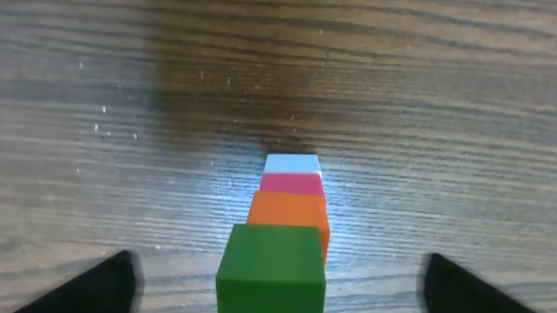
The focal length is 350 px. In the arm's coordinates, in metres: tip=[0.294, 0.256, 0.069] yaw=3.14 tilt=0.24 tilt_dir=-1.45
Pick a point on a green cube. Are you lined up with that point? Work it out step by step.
Green cube: pixel (271, 279)
Going straight down, the gripper lands at: (278, 269)
Error right in the picture ~ -0.001 m
Error up in the picture ~ 0.007 m, ignoring height (the point only appears below the landing spot because of the viewpoint)
Picture right, in the arm's axes = (cos(yaw), sin(yaw)) = (cos(3.14), sin(3.14)) = (-1.000, 0.002)
Picture up, in the arm's axes = (-sin(yaw), cos(yaw)) = (-0.002, -1.000)
Move = error right * picture right + error up * picture up = -0.001 * (-1.000, 0.002) + 0.007 * (-0.002, -1.000) = (0.001, -0.007) m
Target = tip + move = (0.294, 0.256) + (0.001, -0.007) = (0.295, 0.249) m
Length of the move = sqrt(0.001**2 + (-0.007)**2) = 0.007 m
Lined up (within 0.02 m)? 0.007 < 0.02, so yes
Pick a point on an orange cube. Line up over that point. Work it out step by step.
Orange cube: pixel (280, 208)
Going straight down, the gripper lands at: (278, 269)
Error right in the picture ~ 0.000 m
Error up in the picture ~ 0.011 m
Picture right, in the arm's axes = (cos(yaw), sin(yaw)) = (cos(3.14), sin(3.14)) = (-1.000, 0.002)
Picture up, in the arm's axes = (-sin(yaw), cos(yaw)) = (-0.002, -1.000)
Move = error right * picture right + error up * picture up = 0.000 * (-1.000, 0.002) + 0.011 * (-0.002, -1.000) = (0.000, -0.011) m
Target = tip + move = (0.294, 0.256) + (0.000, -0.011) = (0.294, 0.245) m
Length of the move = sqrt(0.000**2 + (-0.011)**2) = 0.011 m
Lined up to begin with (within 0.02 m)? 0.011 < 0.02, so yes
